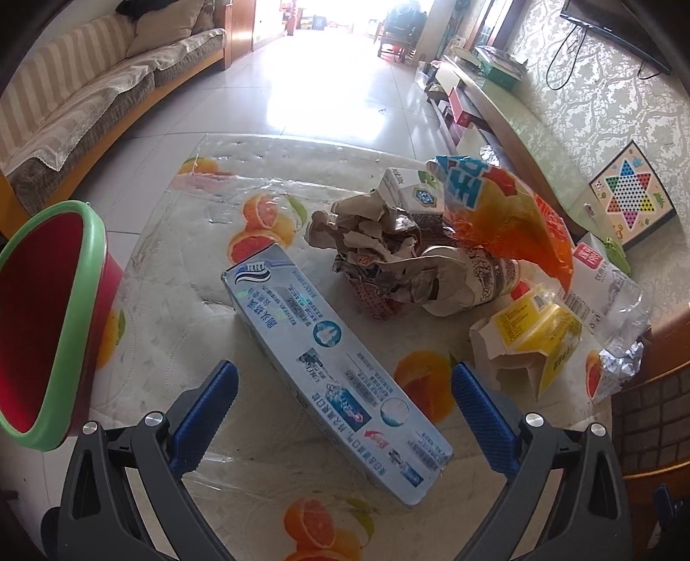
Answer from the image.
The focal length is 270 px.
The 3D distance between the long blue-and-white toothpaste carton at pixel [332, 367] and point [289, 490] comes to 8.7 cm.
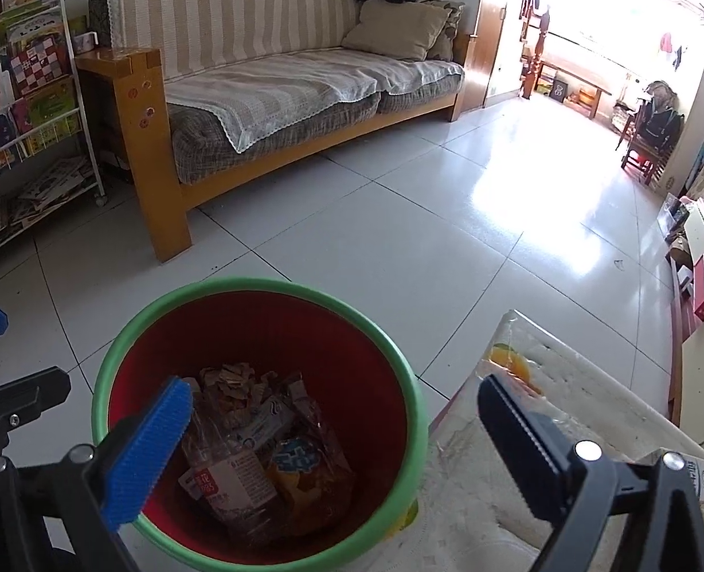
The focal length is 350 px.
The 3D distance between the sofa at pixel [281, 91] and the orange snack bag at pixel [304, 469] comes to 98.7 cm.
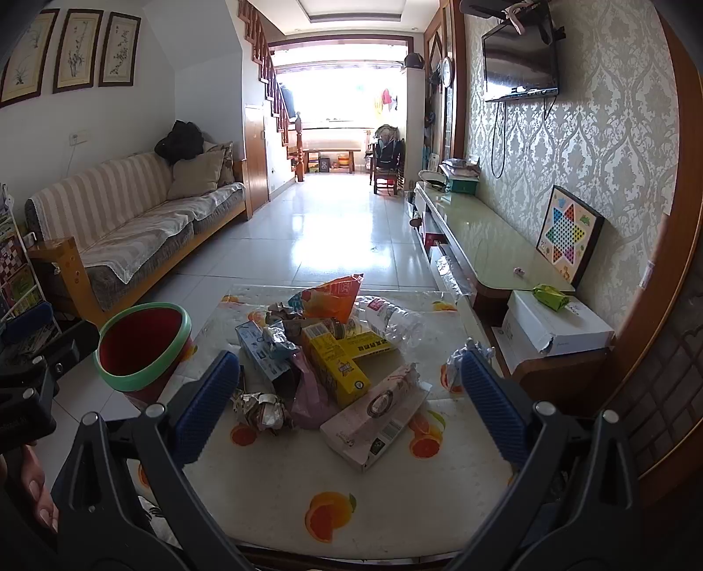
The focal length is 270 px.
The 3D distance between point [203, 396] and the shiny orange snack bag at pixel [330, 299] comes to 35.2 cm.
